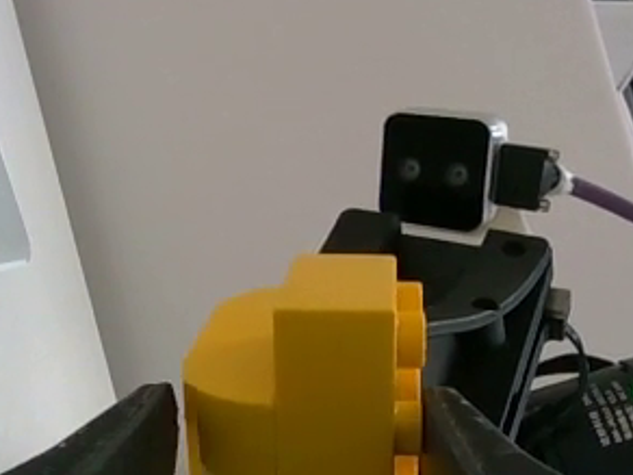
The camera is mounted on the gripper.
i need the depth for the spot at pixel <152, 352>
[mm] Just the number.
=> 819
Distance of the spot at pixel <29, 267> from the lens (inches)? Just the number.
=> 25.7
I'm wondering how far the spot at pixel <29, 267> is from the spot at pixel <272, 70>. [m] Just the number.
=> 0.319
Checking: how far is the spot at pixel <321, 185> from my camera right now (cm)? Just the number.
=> 83.0
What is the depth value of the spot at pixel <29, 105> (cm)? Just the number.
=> 77.5
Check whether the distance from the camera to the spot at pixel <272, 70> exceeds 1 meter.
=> No.
